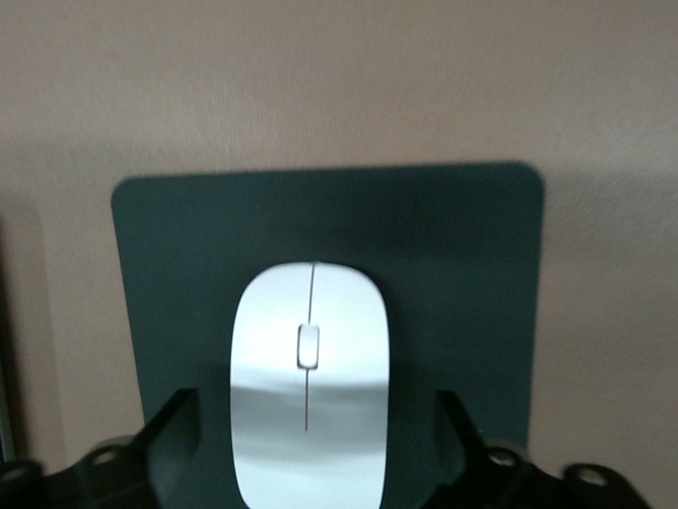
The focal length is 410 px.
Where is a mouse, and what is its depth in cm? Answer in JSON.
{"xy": [309, 341], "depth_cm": 14.0}
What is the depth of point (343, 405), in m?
0.143
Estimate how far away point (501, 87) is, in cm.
14.2
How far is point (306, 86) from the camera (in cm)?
14.7
